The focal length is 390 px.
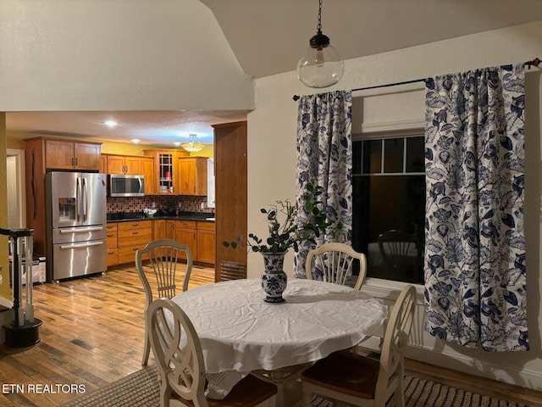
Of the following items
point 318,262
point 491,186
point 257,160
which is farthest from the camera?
point 257,160

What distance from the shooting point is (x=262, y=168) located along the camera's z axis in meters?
3.99

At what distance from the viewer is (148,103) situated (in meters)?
3.95

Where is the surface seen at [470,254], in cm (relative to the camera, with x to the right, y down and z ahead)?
(138, 35, 270)

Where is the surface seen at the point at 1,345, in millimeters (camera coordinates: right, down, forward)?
(-2393, 1259, 3469)

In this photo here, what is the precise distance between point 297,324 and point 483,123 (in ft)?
6.27

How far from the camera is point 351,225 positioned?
3.31 metres

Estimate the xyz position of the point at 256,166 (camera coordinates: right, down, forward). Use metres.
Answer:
(-0.15, -0.38, 4.04)

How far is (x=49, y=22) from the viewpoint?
3799 millimetres

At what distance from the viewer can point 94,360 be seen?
3154 mm

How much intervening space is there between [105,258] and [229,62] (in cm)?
405

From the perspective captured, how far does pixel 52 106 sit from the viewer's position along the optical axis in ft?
12.8

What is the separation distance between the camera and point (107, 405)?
2508 mm

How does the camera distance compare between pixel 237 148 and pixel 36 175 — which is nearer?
pixel 237 148

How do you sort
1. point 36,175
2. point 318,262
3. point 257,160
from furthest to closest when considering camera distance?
point 36,175 → point 257,160 → point 318,262

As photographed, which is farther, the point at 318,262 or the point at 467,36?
the point at 318,262

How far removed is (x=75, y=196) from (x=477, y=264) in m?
5.48

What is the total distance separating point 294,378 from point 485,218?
1.65 m

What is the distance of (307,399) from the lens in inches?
79.0

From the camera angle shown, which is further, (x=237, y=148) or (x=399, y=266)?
(x=237, y=148)

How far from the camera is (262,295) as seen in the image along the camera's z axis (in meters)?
2.35

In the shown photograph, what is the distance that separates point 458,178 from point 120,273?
5545 millimetres

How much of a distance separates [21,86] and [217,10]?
211 centimetres
